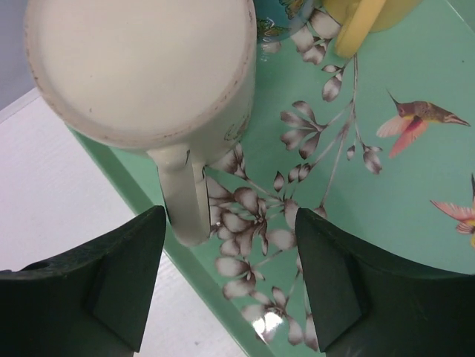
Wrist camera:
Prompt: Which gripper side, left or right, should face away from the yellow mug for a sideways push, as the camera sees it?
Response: Left.

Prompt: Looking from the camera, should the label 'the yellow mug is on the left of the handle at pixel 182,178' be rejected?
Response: Yes.

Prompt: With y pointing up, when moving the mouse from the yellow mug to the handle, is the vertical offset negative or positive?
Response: Negative.

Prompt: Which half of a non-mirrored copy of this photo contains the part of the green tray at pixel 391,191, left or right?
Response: Right.

